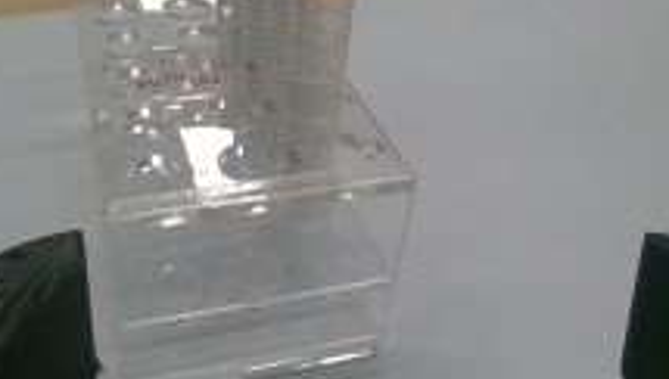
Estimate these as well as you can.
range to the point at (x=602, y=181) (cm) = 30.3
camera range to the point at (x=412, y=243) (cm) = 26.1
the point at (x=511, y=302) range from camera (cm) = 24.1
